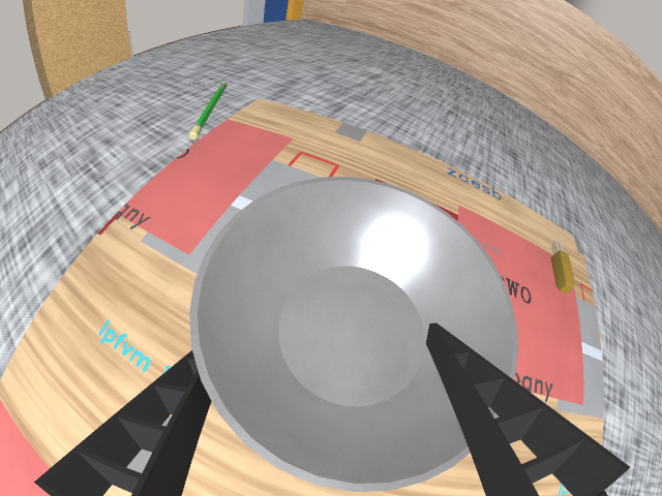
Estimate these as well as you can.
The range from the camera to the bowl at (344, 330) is 13 cm.
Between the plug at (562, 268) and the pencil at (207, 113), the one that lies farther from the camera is the pencil.
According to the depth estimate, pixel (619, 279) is 22 cm from the camera.
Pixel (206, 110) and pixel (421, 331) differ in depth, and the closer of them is pixel (421, 331).
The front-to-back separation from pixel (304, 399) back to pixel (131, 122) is 11 cm.
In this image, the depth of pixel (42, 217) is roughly 14 cm.
